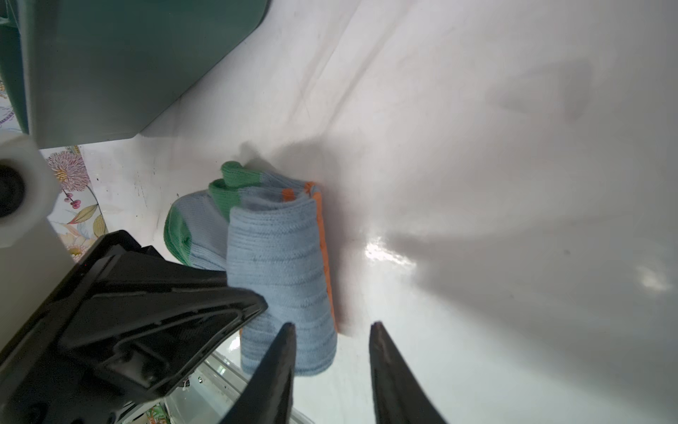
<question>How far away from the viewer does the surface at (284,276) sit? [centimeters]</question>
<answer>It's about 11 centimeters away.</answer>
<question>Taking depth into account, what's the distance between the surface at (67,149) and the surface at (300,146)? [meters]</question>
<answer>Somewhere around 0.74 meters.</answer>
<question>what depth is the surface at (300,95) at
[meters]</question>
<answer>0.12 meters.</answer>
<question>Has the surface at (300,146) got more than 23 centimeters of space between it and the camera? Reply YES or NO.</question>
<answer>NO</answer>
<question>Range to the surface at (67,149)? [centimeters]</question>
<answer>I'd say 56 centimeters.</answer>
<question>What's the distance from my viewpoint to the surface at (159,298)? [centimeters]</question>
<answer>Close to 10 centimeters.</answer>
